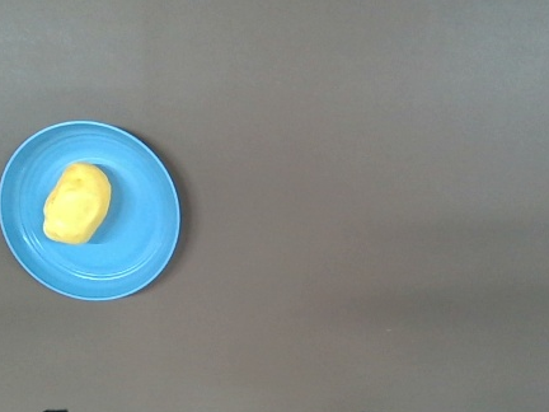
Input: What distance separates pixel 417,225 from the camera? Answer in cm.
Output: approximately 55.7cm
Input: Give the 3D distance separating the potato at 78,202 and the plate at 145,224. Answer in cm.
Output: approximately 7.8cm
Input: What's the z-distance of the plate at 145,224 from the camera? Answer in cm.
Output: approximately 54.1cm
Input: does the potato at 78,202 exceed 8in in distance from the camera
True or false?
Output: true
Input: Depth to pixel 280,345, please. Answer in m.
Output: approximately 0.579m
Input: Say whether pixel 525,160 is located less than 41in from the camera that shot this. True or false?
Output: true
